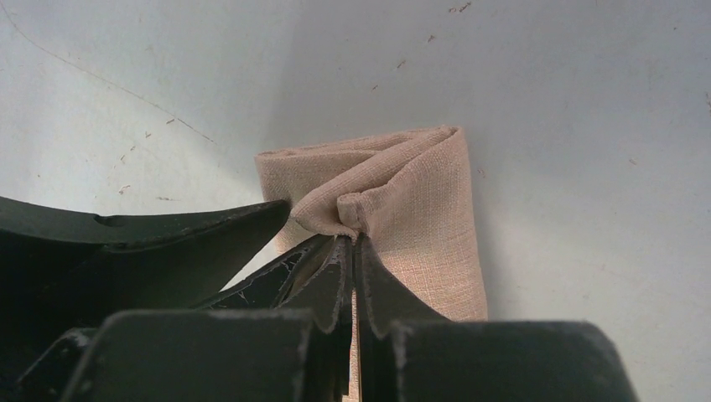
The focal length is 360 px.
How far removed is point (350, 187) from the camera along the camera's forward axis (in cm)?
14.2

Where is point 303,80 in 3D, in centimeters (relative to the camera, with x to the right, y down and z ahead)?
(-2.5, -5.5, 16.6)

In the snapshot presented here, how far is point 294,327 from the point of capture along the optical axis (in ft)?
0.11

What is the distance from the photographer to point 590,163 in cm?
14.1

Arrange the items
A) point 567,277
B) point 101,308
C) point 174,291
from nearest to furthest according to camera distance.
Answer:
point 101,308
point 174,291
point 567,277

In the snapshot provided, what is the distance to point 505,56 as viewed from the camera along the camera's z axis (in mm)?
139

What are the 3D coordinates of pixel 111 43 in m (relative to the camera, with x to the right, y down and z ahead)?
(-0.132, -0.085, 0.192)

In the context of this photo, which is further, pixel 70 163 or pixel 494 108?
pixel 70 163

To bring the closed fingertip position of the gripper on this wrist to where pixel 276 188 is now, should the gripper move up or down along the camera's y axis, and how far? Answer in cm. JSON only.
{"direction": "up", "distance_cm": 2.3}

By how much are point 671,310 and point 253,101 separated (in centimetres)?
20.6

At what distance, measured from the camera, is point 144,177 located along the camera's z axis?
0.699 feet

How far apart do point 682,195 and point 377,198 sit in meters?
0.12

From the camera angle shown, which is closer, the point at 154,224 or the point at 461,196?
the point at 154,224

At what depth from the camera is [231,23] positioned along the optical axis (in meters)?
0.17

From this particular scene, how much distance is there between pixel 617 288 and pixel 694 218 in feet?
0.13

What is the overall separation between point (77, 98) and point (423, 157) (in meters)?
0.21

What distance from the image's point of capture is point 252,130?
181 mm

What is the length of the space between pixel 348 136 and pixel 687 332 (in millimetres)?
166

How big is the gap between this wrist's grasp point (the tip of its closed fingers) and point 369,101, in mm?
62

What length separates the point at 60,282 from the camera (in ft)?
0.29

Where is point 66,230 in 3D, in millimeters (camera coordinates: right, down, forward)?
(-73, 7, 89)

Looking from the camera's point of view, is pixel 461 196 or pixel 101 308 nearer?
pixel 101 308

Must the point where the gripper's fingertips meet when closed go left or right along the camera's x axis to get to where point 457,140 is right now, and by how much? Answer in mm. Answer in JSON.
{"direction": "right", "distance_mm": 40}

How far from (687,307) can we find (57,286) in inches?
8.59

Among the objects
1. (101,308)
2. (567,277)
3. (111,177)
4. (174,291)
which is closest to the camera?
(101,308)

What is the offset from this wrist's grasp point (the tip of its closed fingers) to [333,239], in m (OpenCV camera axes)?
(-0.009, 0.000, 0.005)

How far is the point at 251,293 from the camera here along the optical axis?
4.35 inches
